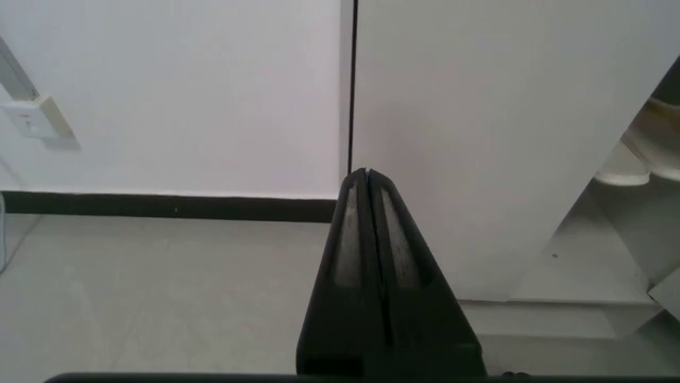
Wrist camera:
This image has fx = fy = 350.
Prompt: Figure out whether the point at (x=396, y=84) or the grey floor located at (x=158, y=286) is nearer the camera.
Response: point at (x=396, y=84)

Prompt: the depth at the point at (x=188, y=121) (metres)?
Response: 0.702

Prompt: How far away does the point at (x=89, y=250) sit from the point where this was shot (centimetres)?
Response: 81.9

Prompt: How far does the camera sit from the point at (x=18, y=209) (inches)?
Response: 34.7

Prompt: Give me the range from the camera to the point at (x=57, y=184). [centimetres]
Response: 83.4

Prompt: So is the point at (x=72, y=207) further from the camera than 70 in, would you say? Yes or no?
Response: no

